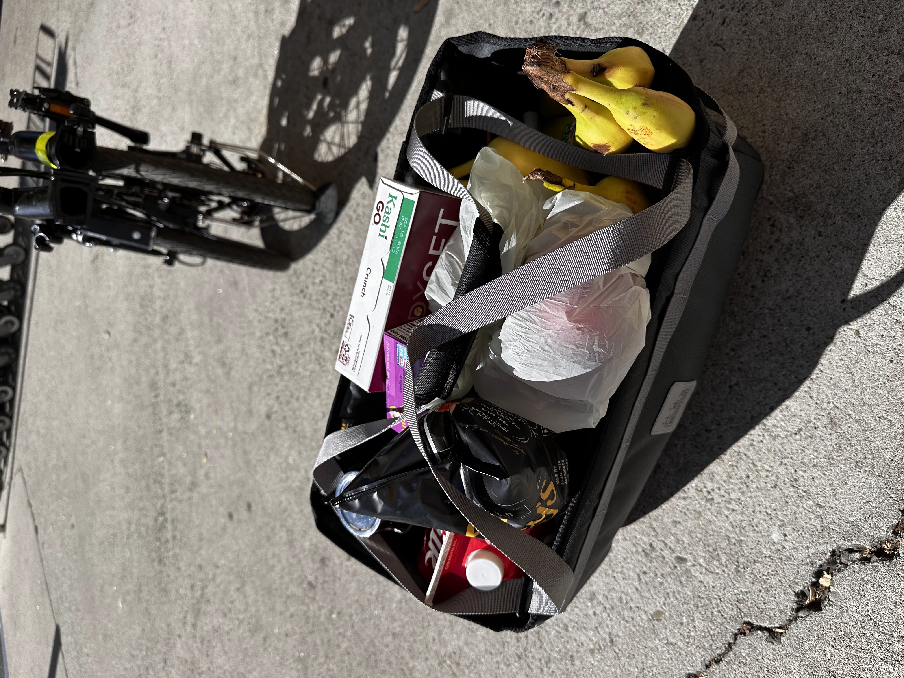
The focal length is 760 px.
How much is the width of the crumpled plastic bag located at (560,327)? Say it as you would aloud. -> One hundred seventy-nine millimetres.
Can you estimate how long the blue jar lid located at (352,518) is? Say it as you would aloud. -> Sixty-three millimetres.
what's the real distance the crumpled plastic bag located at (560,327) to the gray webbing strap located at (669,326)
Say it as you would aloud. -> One hundred nine millimetres.
What is the direct line distance between the bunch of yellow banana located at (611,99) and the blue jar lid located at (352,518)? Say it as you would aloud. -> Four hundred sixty-four millimetres.
How big is the gray webbing strap located at (669,326) along its longest side? Say it as you would aloud. -> Four hundred thirty-two millimetres.
